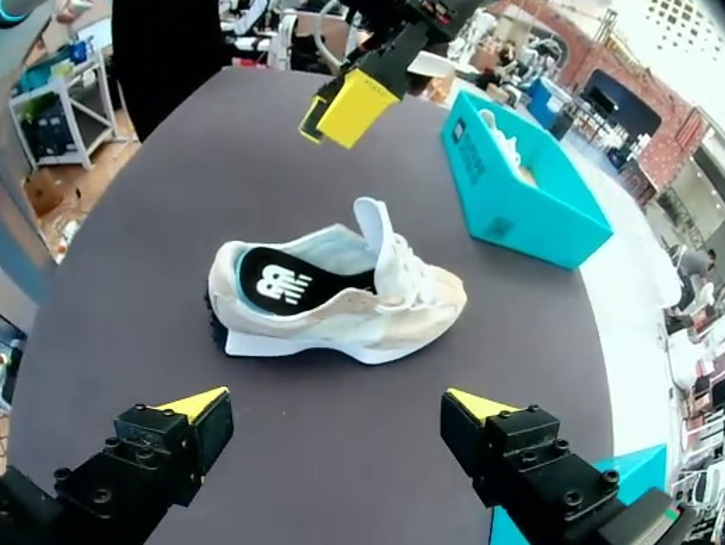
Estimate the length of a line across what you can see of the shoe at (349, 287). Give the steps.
Physical size: about 21.1 cm
Opposite edges: (226, 330), (423, 263)
Size in the image = sqrt((423 - 226)^2 + (330 - 263)^2) = 208 px
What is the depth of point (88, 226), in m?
0.33
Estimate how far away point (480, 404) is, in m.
0.09
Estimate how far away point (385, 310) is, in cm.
26.4
